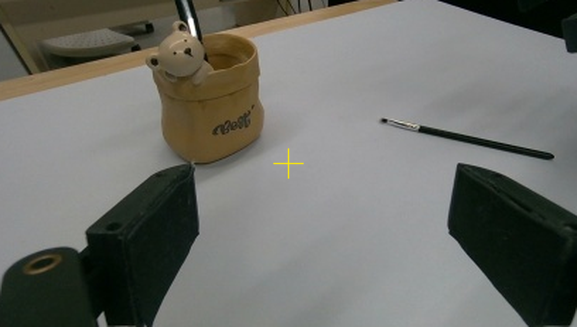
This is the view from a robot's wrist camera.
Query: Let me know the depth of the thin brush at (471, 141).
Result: 10.9 in.
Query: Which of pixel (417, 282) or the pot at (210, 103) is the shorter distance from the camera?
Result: Pixel (417, 282).
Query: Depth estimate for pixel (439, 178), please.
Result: 9.7 in.
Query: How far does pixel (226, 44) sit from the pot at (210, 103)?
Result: 2.7 in.
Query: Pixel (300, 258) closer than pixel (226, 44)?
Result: Yes.
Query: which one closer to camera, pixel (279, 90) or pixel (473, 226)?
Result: Pixel (473, 226).
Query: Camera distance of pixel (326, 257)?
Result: 7.7 in.
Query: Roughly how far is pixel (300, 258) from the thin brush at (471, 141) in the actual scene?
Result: 7.8 in.
